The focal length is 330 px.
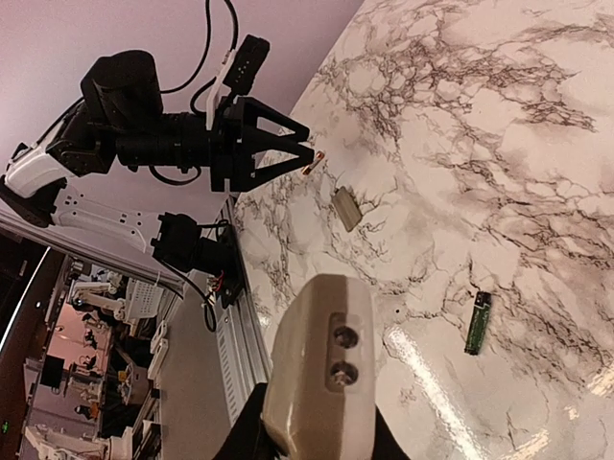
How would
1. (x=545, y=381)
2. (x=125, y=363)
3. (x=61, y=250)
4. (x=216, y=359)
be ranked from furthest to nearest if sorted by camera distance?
(x=125, y=363), (x=61, y=250), (x=216, y=359), (x=545, y=381)

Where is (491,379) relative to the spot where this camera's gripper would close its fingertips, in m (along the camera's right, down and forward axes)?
(0.120, 0.046, 0.077)

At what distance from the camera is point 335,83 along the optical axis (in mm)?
519

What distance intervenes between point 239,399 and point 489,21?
1.832 ft

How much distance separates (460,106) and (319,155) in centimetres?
22.5

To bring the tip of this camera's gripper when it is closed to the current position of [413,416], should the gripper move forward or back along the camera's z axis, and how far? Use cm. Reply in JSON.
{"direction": "forward", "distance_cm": 11.2}

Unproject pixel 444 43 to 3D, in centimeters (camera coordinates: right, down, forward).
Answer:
(16.8, -21.3, 31.7)

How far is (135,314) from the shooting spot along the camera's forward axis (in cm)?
100.3

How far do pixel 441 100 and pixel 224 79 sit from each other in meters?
0.214

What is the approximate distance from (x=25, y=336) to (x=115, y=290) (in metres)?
3.626

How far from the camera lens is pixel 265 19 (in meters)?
0.594

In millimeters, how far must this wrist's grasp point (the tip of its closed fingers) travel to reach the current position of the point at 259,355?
345

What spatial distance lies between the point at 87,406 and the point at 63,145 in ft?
11.427

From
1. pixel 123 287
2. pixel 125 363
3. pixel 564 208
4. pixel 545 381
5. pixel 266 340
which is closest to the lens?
pixel 545 381

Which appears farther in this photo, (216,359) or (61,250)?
(61,250)

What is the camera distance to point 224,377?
0.472m

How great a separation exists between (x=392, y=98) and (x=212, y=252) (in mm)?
396

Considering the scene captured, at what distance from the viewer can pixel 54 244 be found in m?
0.683

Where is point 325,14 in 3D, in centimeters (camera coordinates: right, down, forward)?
(5.7, -46.6, 62.0)

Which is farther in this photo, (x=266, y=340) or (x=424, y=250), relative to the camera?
(x=266, y=340)

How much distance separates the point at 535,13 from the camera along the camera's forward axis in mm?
213

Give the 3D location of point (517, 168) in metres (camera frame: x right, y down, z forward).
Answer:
(0.162, -0.044, 0.206)

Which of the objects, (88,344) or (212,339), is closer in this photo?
(212,339)

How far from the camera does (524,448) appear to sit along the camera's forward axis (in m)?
0.132

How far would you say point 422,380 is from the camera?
21.4cm

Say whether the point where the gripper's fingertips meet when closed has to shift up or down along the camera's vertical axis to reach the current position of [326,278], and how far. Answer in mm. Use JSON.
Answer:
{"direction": "up", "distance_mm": 40}

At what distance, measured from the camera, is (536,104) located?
0.202 meters
